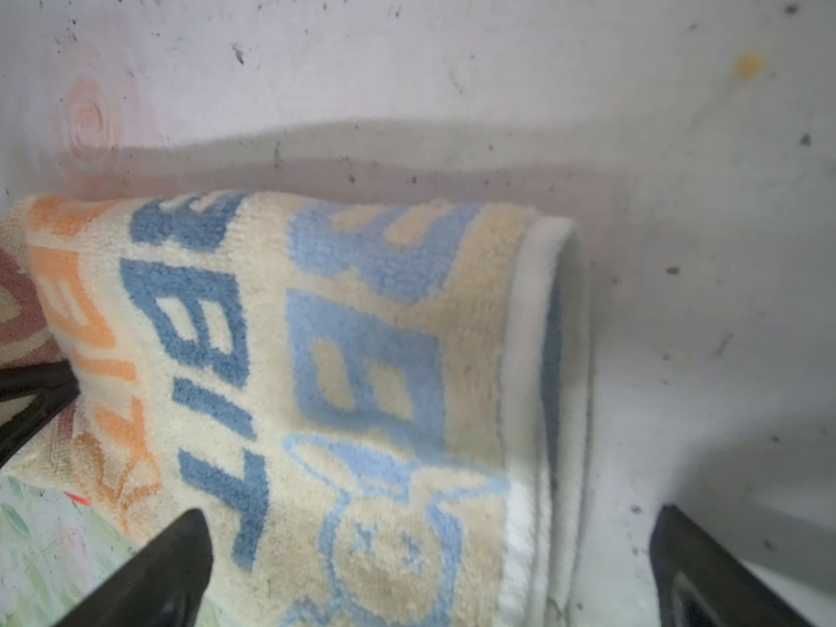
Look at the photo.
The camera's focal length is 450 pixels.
By how much, and which way, is the towel located at (329,364) off to the side of the gripper, in centimetres? Answer in a sentence. -> For the fingers to line up with the towel located at (329,364), the hand should shift 2.2 cm to the left.
What is the forward (approach-axis) distance from the jaw tips to the towel located at (329,364), in centimetres? Answer in a sentence. -> Along the gripper's pointing direction, the towel located at (329,364) lies ahead of the fingertips by 2.4 cm.
